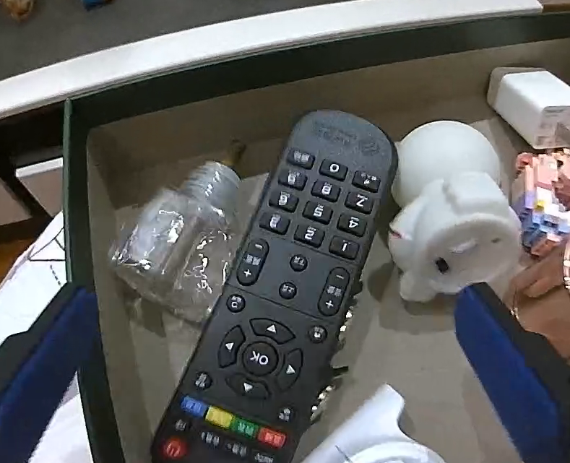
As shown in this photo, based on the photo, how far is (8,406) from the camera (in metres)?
0.07

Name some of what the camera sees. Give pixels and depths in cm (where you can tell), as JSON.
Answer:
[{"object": "black remote control", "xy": [282, 298], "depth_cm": 14.6}, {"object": "clear plastic bottle", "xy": [173, 250]}, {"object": "dark-rimmed storage box", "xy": [81, 235], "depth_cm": 13.7}]

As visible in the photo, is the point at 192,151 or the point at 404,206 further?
the point at 192,151

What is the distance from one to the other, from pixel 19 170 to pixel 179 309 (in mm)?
741

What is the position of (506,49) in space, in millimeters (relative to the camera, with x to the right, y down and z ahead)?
(113, -87, 191)

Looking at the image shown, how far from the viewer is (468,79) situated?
0.20 meters

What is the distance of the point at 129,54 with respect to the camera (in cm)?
65.2

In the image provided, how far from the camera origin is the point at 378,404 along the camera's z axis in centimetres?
13.2

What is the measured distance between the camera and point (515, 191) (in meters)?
0.19

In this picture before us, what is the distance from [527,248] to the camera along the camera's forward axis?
18.1 centimetres

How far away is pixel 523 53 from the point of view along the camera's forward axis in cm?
19.5

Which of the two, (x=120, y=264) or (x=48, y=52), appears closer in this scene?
(x=120, y=264)

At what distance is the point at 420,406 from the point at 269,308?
0.07m

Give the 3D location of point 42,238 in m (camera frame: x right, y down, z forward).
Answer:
(-0.117, 0.007, 0.193)

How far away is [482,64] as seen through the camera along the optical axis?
193 millimetres

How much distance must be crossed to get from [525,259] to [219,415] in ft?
0.47

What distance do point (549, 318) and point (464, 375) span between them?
1.59 inches

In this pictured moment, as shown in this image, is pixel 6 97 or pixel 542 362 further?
pixel 6 97
